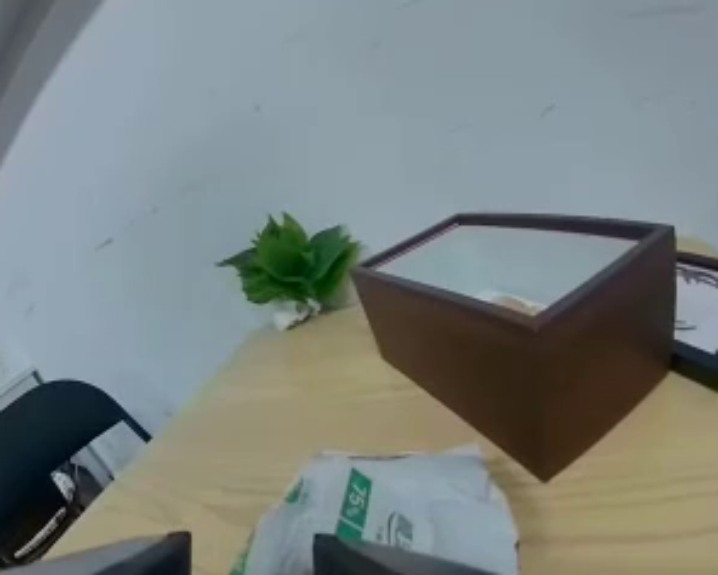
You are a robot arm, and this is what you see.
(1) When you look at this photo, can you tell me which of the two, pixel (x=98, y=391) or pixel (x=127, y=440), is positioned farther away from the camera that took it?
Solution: pixel (x=127, y=440)
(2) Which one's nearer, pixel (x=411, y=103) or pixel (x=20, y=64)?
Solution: pixel (x=411, y=103)
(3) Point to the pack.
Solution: (x=401, y=527)
